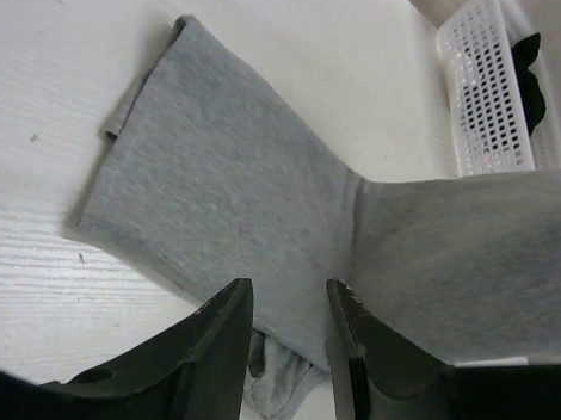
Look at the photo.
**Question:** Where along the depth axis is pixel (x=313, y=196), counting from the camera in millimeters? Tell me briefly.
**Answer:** 354 mm, roughly.

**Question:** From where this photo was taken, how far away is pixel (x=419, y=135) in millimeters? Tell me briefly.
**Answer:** Depth: 584 mm.

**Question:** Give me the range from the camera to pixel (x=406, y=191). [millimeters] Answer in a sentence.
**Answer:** Its depth is about 369 mm.

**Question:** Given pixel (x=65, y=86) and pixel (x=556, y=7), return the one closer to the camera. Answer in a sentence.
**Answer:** Pixel (x=65, y=86) is closer.

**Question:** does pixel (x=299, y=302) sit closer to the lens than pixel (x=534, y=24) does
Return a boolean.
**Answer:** True

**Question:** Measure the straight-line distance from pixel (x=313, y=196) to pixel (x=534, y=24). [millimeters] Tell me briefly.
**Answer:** Roughly 654 mm in a straight line.

